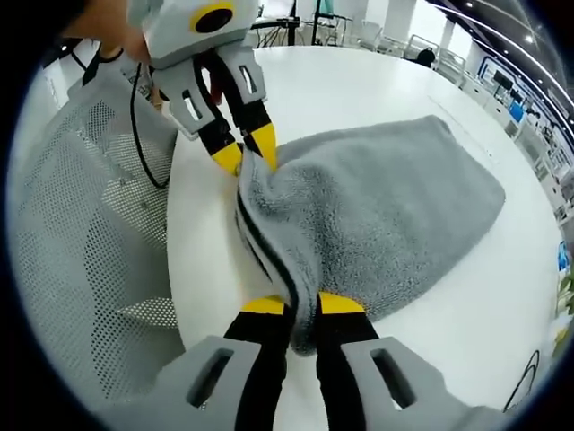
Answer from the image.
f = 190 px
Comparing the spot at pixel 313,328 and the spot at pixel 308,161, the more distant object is the spot at pixel 308,161.
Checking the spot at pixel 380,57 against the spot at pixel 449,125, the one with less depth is the spot at pixel 449,125.
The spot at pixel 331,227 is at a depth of 5.4 in.
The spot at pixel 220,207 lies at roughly 6.4 in from the camera.
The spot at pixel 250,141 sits 5.9 in from the camera.
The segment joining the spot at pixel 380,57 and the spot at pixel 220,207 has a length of 33.4 in.
